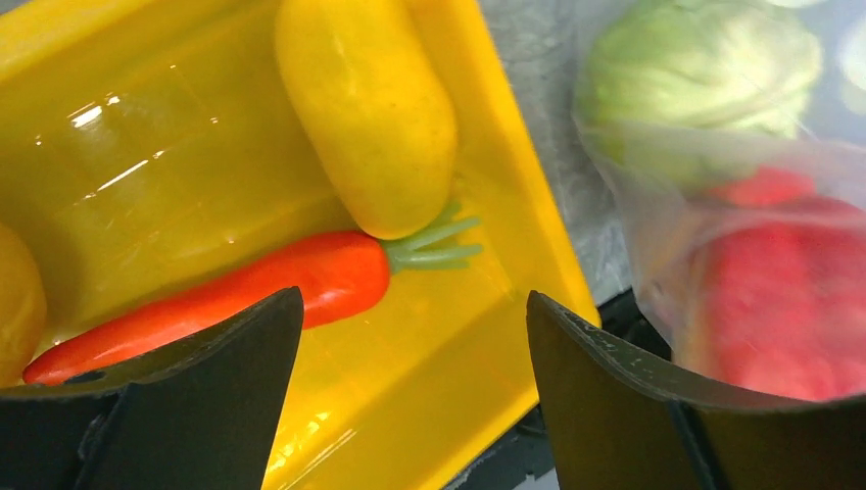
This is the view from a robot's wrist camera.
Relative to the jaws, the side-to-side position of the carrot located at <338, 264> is 1.4 inches left.
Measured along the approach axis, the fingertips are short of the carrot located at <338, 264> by 1.4 inches.
